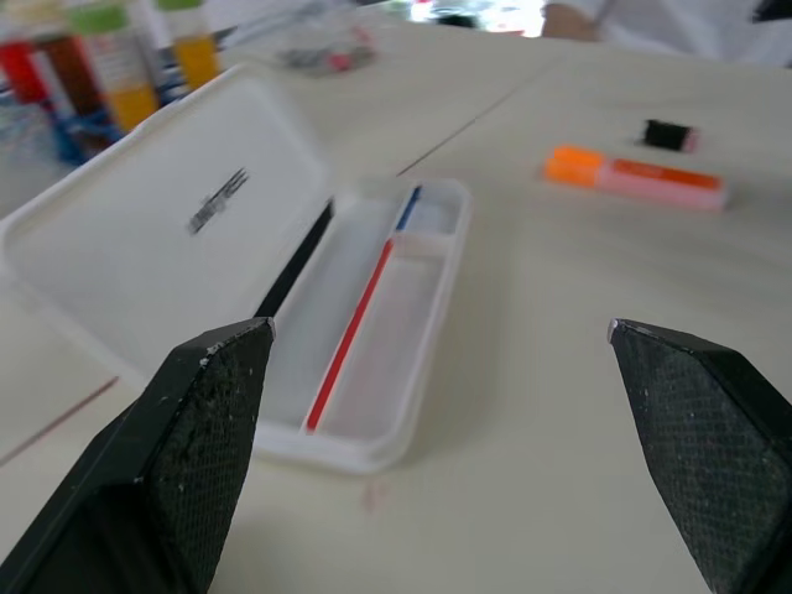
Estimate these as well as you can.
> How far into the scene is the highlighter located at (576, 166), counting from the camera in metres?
~0.34 m
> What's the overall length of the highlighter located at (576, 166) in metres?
~0.11 m
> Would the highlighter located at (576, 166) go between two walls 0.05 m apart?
Yes
